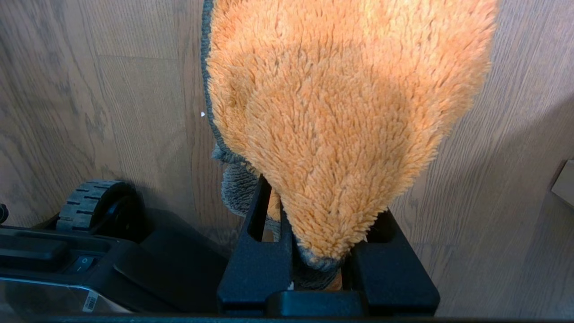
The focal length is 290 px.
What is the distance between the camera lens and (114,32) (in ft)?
1.358

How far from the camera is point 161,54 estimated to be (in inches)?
16.58

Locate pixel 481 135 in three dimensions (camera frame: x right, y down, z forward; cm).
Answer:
(28.4, -4.1, 41.6)

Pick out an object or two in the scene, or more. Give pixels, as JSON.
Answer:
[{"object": "orange cloth", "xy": [336, 125]}]

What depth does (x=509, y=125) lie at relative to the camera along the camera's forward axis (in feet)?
1.339

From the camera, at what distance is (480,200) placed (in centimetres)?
46.4

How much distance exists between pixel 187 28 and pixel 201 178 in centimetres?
23.9

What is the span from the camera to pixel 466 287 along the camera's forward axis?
548mm

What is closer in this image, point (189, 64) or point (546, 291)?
point (189, 64)

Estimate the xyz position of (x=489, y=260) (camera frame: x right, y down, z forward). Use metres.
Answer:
(0.370, 0.177, 0.519)

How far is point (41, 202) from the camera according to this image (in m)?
0.560

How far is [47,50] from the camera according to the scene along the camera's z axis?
435mm

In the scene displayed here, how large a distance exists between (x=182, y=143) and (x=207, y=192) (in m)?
0.097

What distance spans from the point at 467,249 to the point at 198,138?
1.663ft

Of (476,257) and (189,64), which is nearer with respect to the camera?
(189,64)

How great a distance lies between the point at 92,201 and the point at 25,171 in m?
0.219

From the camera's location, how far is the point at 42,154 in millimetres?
512

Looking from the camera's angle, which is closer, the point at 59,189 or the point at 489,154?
the point at 489,154
